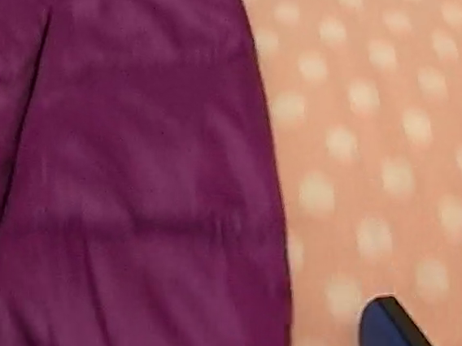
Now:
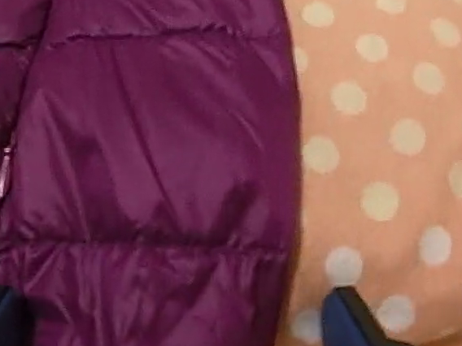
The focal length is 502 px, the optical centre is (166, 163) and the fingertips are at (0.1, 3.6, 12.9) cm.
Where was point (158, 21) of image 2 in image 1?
[136, 207]
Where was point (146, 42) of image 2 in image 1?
[123, 238]
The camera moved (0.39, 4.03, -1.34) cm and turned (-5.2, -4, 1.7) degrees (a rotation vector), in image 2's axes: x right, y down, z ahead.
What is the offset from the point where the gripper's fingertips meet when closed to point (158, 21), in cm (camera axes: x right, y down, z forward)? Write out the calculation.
Match in image 1: (136, 207)
Lens distortion: small
With the camera's turn undone = (136, 207) rotated by (5.2, 4, -1.7) degrees = (172, 162)
Shift in y = 162 - 21 = 141 px
Pixels from centre = 162 - 163 = -1 px
Depth = (focal length * move down - pixels from centre * move ahead) / shift = (502 * 4.03 - (-1) * (-1.34)) / 141 = (2023.06 - 1.34) / 141 = 2021.72 / 141 = 14.3 cm
Right of the camera ~ -0.2 cm
Down from the camera ~ -4.2 cm
Offset = (right, down, depth) - fingertips = (-0.2, -4.2, 14.3) - (0.1, 3.6, 12.9) = (-0.3, -7.8, 1.4) cm
Between the fingers? no
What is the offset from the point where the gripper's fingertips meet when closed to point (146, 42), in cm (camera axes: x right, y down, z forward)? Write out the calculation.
Match in image 1: (123, 238)
Lens distortion: small
With the camera's turn undone = (123, 238) rotated by (5.2, 4, -1.7) degrees = (160, 192)
Shift in y = 192 - 42 = 150 px
Pixels from centre = 192 - 163 = 29 px
Depth = (focal length * move down - pixels from centre * move ahead) / shift = (502 * 4.03 - 29 * (-1.34)) / 150 = (2023.06 - (-38.86)) / 150 = 2061.92 / 150 = 13.7 cm
Right of the camera = (x - centre x) * depth / focal length = (146 - 166) * 13.7 / 502 = -0.5 cm
Down from the camera = (y - centre y) * depth / focal length = (42 - 163) * 13.7 / 502 = -3.3 cm
Offset = (right, down, depth) - fingertips = (-0.5, -3.3, 13.7) - (0.1, 3.6, 12.9) = (-0.6, -6.9, 0.8) cm
Between the fingers? no
